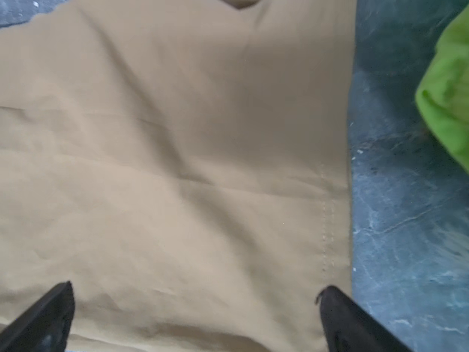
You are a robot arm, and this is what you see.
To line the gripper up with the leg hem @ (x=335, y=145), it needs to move 11.9 cm right.
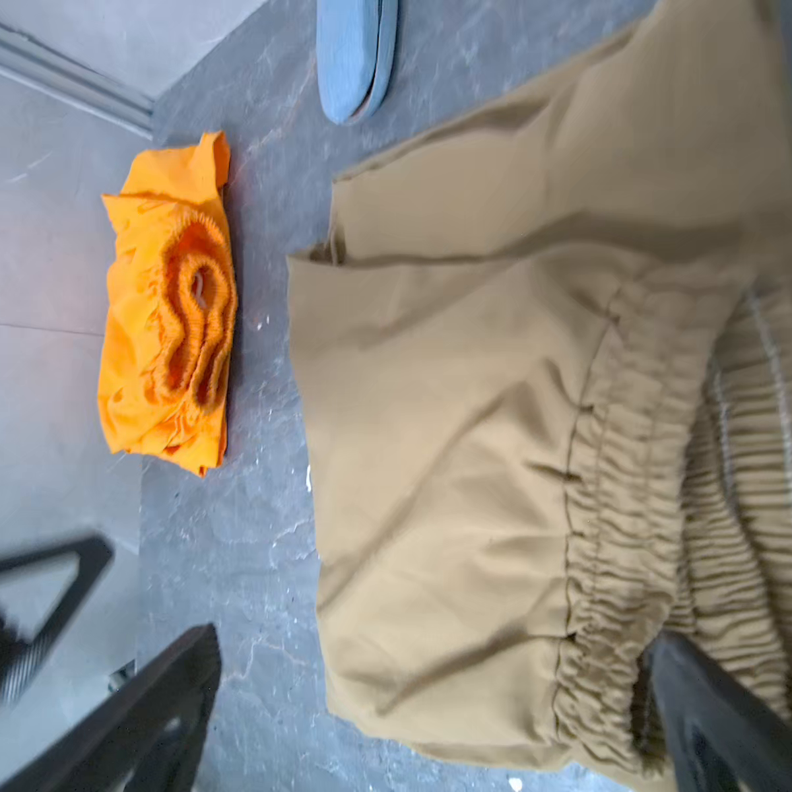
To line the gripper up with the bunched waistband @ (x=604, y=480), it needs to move 6.3 cm right.
